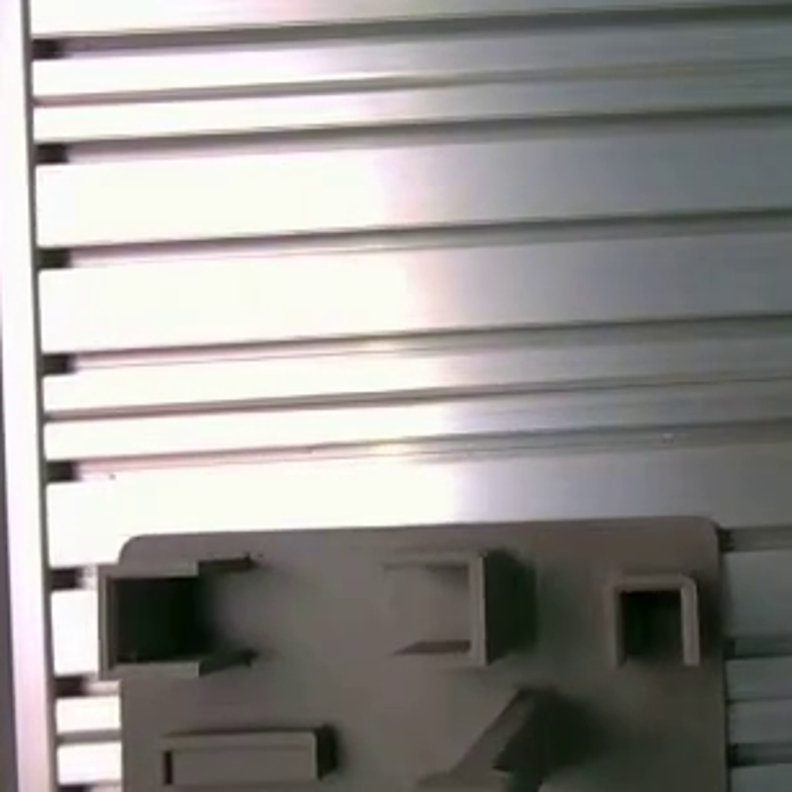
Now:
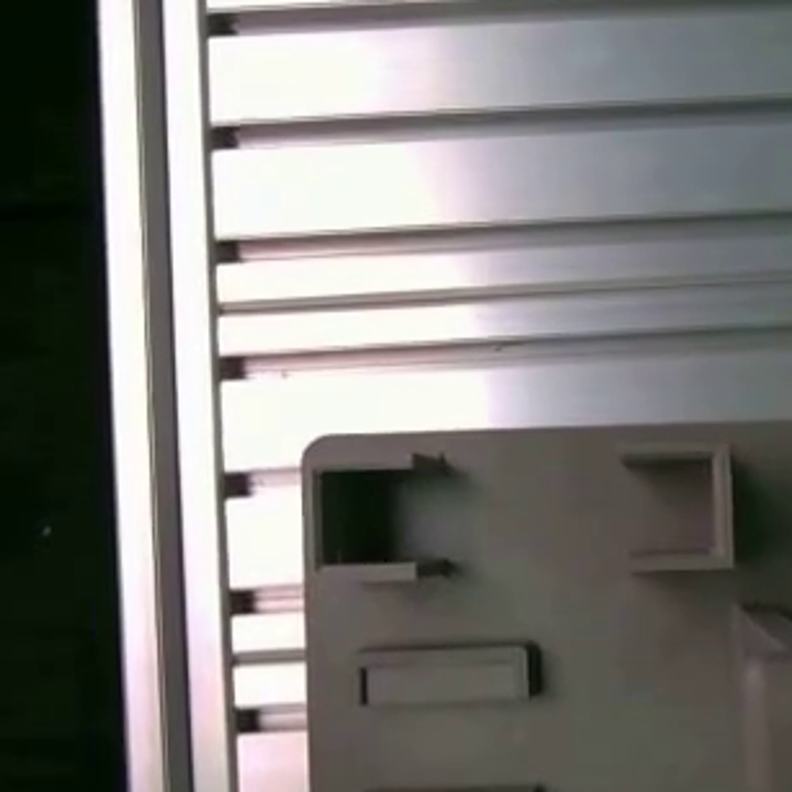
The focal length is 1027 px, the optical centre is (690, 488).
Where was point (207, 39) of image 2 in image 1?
[36, 168]
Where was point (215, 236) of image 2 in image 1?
[42, 350]
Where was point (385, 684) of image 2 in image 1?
[188, 766]
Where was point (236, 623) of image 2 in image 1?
[61, 705]
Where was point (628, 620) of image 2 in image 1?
[415, 705]
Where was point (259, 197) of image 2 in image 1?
[84, 314]
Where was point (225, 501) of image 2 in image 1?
[51, 594]
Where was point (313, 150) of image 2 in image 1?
[133, 271]
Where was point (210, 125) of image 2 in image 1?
[38, 246]
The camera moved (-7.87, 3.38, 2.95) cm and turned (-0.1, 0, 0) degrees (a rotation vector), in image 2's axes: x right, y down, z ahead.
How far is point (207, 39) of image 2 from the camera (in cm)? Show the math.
In image 1: (36, 168)
Lens distortion: too large to triangulate
Depth by eye ≈ 35.0 cm
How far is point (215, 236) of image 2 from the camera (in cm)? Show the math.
In image 1: (42, 350)
Lens distortion: too large to triangulate
Depth by eye ≈ 34.8 cm
